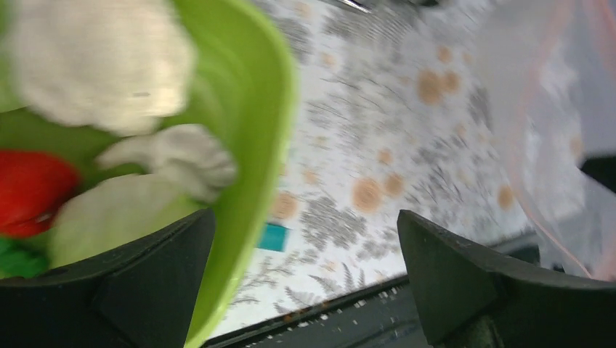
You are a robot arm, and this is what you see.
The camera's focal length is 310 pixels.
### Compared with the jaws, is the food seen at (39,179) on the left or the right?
left

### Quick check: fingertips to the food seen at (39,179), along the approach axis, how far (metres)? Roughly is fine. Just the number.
0.05

